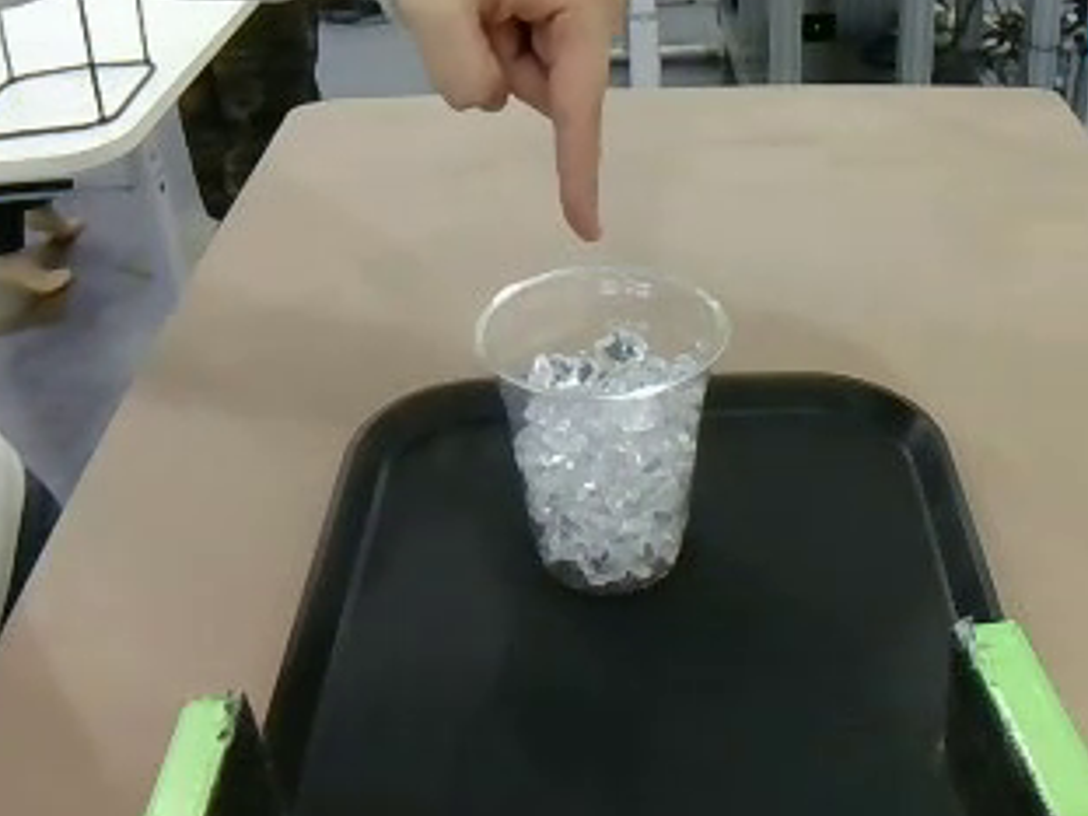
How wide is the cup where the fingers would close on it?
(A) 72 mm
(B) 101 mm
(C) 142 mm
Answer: (A) 72 mm
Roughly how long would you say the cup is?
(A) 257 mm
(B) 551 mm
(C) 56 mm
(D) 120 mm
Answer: (D) 120 mm
